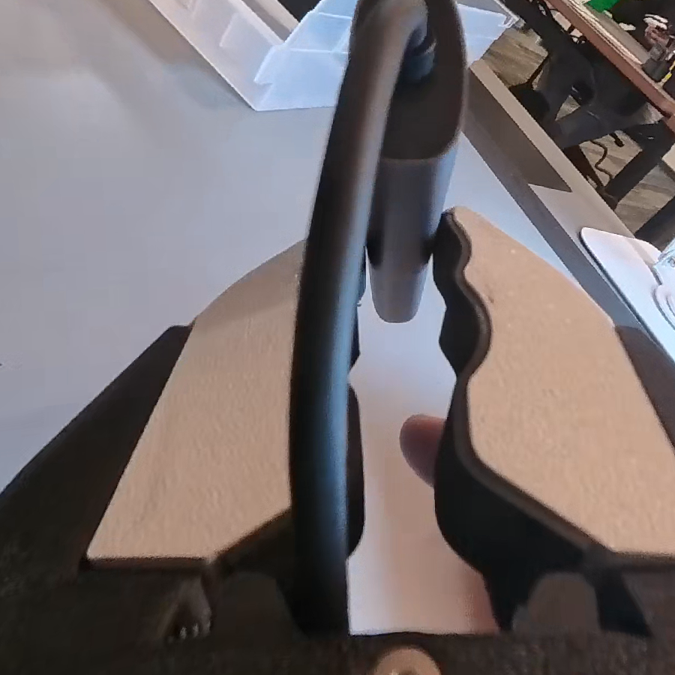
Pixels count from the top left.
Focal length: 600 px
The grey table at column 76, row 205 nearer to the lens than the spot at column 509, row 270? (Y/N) N.
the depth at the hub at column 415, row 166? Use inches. I'd say 3.5 in.
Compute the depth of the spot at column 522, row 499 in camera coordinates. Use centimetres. It's roughly 6.9 cm from the lens.
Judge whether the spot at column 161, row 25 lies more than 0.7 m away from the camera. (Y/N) N.
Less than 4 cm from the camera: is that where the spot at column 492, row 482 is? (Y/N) N.
